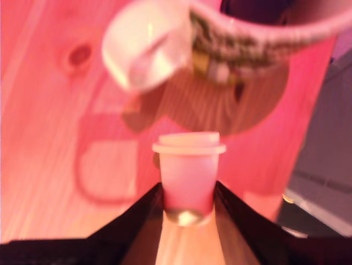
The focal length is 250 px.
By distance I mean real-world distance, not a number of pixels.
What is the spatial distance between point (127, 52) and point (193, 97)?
0.07 m

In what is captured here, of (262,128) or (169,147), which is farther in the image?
(262,128)

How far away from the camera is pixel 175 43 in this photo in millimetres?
95

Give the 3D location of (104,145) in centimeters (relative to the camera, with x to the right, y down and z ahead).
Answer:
(-4.4, 0.6, 14.8)

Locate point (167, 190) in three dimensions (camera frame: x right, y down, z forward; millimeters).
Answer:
(-5, 26, 115)

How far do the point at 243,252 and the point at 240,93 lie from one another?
9.4 centimetres

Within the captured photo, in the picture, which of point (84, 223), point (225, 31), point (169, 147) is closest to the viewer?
point (225, 31)

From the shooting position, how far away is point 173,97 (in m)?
0.15

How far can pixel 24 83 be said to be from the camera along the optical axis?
5.89 inches

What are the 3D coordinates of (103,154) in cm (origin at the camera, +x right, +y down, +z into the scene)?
(-4.4, 1.1, 14.8)

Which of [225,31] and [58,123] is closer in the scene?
[225,31]

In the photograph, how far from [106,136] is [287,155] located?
0.354 ft

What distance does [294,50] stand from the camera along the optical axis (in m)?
0.09

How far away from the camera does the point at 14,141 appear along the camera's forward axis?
0.15 m

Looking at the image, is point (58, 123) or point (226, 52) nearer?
point (226, 52)

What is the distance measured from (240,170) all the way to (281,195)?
0.090 ft

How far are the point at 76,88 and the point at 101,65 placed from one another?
20 mm

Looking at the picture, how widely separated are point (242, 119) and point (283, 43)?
7.7 cm

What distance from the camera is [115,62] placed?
89mm

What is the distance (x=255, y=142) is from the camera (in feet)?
0.48

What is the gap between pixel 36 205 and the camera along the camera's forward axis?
0.483ft

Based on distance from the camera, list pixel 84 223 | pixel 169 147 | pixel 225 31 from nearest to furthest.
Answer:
pixel 225 31 < pixel 169 147 < pixel 84 223

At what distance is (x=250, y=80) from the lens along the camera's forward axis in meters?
0.15
